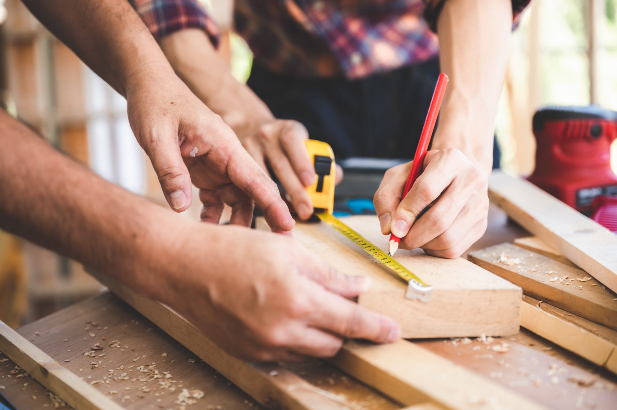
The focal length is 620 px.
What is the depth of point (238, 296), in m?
0.397
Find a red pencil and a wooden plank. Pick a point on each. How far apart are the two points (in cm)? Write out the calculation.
Red pencil: pixel (422, 148), depth ≈ 53.5 cm
Wooden plank: pixel (450, 282), depth ≈ 46.7 cm
Gap across the image ≈ 10.8 cm
Depth gap = 53.5 - 46.7 = 6.8 cm
Distance = sqrt(gap across the image^2 + depth gap^2) = sqrt(10.8^2 + 6.8^2) = 12.8 cm
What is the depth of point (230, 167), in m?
0.554
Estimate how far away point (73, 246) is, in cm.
41.4
